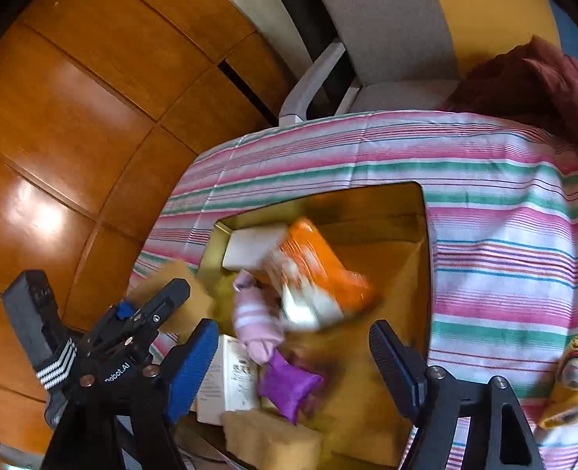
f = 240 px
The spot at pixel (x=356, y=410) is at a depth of 7 inches.
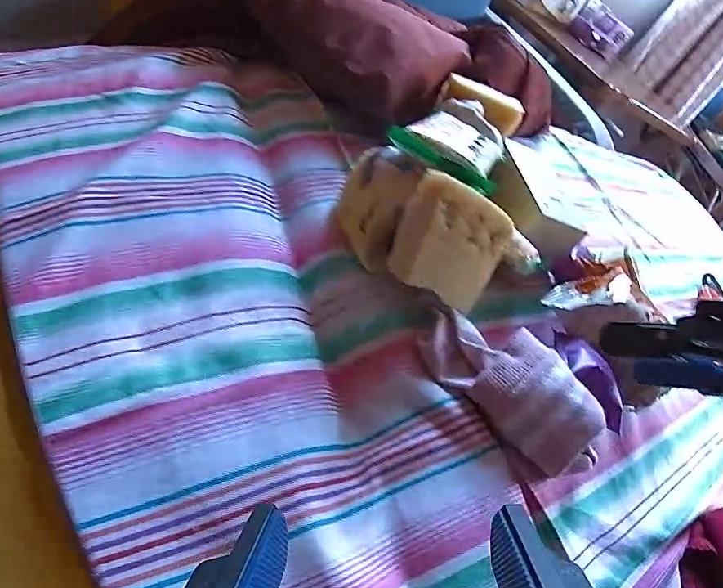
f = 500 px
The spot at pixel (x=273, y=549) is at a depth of 4 inches.
